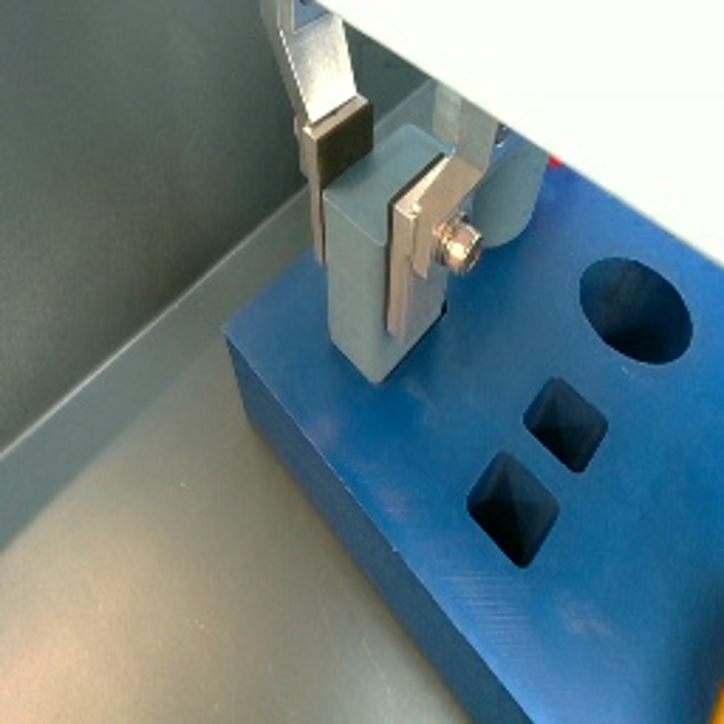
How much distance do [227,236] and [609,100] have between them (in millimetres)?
227

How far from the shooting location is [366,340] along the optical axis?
14.6cm

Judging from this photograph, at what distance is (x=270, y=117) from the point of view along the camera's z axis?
0.846 feet

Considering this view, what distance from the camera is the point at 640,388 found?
0.513 feet

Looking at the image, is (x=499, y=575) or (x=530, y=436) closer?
(x=499, y=575)

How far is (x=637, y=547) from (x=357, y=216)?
4.37 inches

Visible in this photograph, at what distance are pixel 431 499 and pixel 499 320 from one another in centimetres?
6.4

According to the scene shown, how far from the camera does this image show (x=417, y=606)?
0.455 feet

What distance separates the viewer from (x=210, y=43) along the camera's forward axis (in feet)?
0.727

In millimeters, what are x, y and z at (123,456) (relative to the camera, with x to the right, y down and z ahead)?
(-105, 32, 199)

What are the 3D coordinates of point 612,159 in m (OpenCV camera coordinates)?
(0.038, -0.022, 0.064)

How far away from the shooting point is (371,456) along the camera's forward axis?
14.4cm

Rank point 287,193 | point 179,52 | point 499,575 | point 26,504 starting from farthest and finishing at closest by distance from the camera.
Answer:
1. point 287,193
2. point 179,52
3. point 26,504
4. point 499,575

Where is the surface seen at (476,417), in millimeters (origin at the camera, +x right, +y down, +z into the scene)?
(42, 14, 151)

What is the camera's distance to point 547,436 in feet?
0.577

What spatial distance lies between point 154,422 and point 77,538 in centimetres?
4.7

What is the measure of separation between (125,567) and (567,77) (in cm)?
19.1

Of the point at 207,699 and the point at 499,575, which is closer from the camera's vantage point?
the point at 499,575

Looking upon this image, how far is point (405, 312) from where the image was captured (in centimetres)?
13.4

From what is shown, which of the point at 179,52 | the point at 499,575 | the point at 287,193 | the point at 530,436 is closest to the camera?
the point at 499,575

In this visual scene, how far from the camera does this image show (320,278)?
0.182m

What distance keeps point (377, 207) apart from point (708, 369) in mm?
132

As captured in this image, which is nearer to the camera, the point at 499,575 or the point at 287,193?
the point at 499,575
